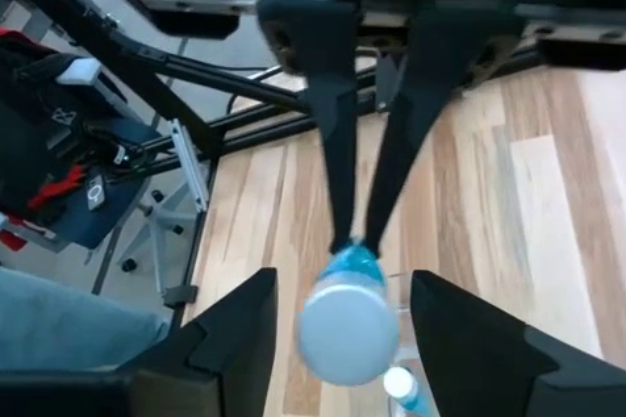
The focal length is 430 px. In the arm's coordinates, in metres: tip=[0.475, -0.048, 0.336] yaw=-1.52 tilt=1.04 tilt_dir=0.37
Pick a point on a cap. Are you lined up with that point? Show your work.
Cap: pixel (346, 329)
Going straight down, the gripper lands at: (345, 285)
Gap right in the image ~ 0.005 m
Gap up in the image ~ -0.016 m
Image right, in the arm's axes = (cos(yaw), sin(yaw)) = (cos(-1.52), sin(-1.52)) = (0.051, -0.999)
Image up, in the arm's axes = (-sin(yaw), cos(yaw)) = (0.999, 0.051)
Move = gap right * image right + gap up * image up = 0.005 * (0.051, -0.999) + (-0.016) * (0.999, 0.051) = (-0.016, -0.006) m
Target = tip + move = (0.475, -0.048) + (-0.016, -0.006) = (0.459, -0.054) m
Distance to move = sqrt((-0.016)**2 + (-0.006)**2) = 0.017 m
Lined up (within 0.02 m)? 0.017 < 0.02, so yes
